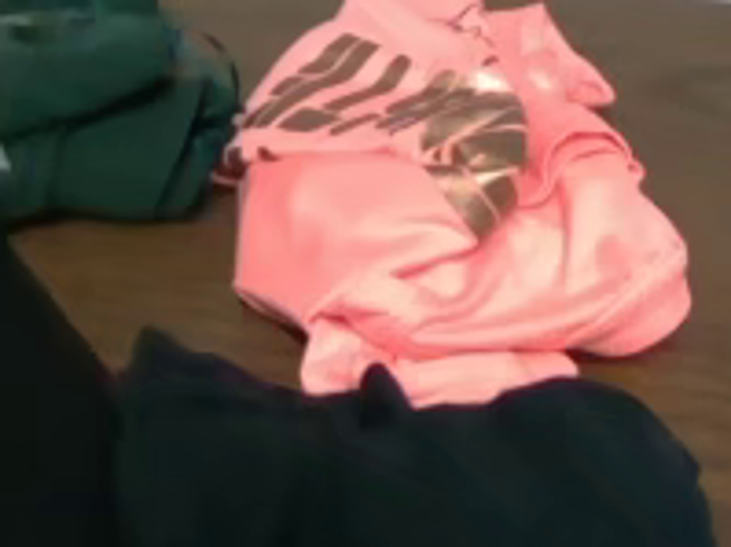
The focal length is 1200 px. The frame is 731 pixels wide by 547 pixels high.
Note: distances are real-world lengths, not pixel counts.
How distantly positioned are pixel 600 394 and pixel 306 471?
79 millimetres

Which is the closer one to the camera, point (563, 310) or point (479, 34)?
point (563, 310)

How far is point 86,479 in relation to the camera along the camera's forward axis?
0.276 meters

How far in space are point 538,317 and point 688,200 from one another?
128 millimetres

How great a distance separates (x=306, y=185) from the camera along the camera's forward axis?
0.370 m

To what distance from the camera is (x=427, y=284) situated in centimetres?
34.0

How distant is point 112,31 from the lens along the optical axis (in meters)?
0.419

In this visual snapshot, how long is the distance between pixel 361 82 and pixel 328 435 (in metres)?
0.165

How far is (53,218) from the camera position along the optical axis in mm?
419

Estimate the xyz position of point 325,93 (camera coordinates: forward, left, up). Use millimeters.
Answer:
(415, 13, 63)

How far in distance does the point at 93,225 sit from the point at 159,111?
0.151ft

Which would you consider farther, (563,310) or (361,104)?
(361,104)

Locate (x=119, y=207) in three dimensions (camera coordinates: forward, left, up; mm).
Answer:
(408, 82, 23)

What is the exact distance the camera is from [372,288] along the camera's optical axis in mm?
335

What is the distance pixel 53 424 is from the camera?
290 millimetres

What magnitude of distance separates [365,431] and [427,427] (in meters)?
0.015

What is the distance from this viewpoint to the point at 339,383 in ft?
1.082

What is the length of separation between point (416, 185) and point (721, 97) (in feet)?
0.699

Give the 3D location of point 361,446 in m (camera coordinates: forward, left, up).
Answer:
(0.278, 0.000, -0.039)

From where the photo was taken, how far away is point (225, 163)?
423 mm
